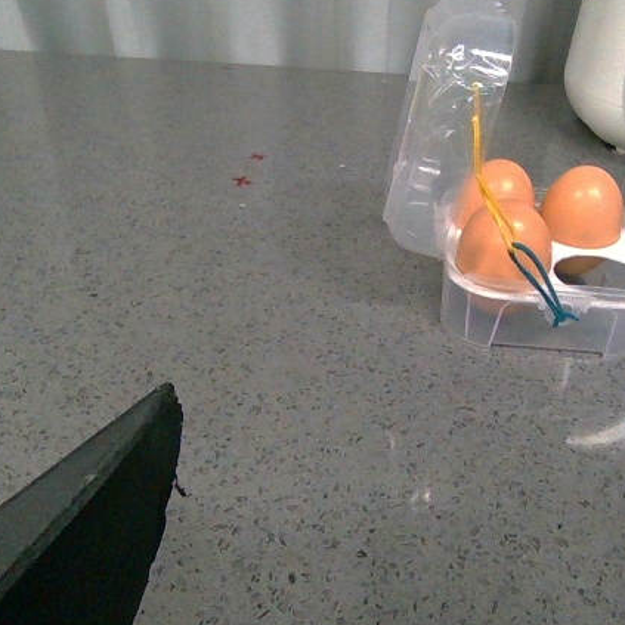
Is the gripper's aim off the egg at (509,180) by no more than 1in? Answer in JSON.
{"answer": false}
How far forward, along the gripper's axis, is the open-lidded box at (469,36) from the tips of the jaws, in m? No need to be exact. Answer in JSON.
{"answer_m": 0.17}
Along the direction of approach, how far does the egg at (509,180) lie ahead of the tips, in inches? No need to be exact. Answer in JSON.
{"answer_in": 8}
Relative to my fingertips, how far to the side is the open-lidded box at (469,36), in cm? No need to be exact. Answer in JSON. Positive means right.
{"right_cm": 3}
